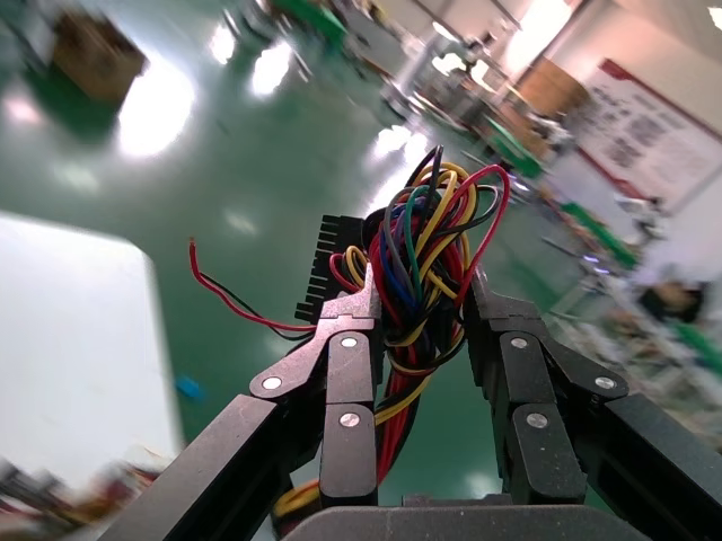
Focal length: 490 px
the surface at (116, 120) to the surface at (210, 205) straight line: 65 centimetres
farther one between the surface at (122, 36) and the surface at (234, 59): the surface at (234, 59)
farther from camera (the surface at (71, 249) vs the surface at (158, 47)): the surface at (158, 47)
camera depth of the surface at (210, 205): 247 centimetres
the surface at (116, 120) z distance from camera: 252 centimetres
the surface at (205, 150) observed depth: 280 centimetres
real distance the surface at (122, 36) to the surface at (234, 59): 147 centimetres
